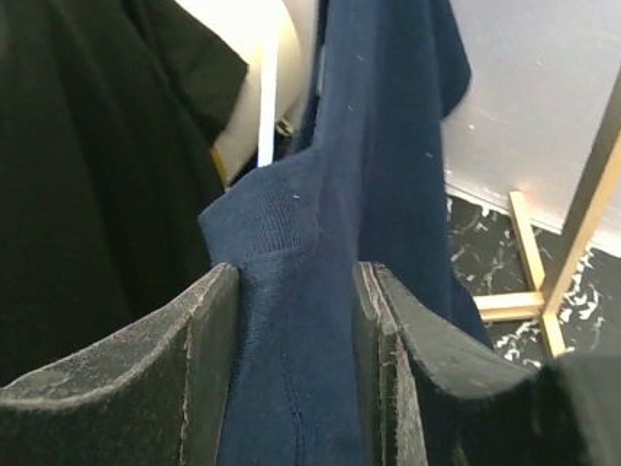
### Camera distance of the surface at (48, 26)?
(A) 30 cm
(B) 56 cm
A

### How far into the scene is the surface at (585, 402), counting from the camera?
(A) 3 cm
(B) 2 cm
A

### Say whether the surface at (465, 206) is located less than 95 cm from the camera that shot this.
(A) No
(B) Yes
B

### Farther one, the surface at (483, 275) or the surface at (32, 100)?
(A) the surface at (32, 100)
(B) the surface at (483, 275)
B

